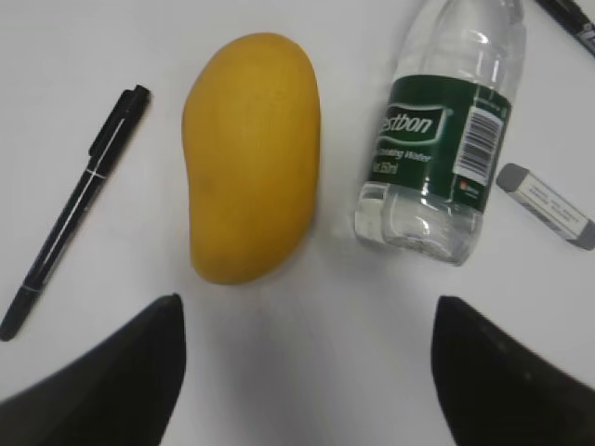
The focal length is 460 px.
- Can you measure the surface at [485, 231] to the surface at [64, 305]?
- approximately 23.0 cm
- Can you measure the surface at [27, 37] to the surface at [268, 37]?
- approximately 12.6 cm
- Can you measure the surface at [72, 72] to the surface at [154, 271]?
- approximately 11.0 cm
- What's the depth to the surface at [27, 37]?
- approximately 23.3 cm
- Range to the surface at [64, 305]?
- approximately 23.3 cm
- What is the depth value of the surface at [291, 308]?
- approximately 24.8 cm
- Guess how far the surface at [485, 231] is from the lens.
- approximately 26.4 cm
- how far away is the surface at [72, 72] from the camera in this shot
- approximately 23.5 cm
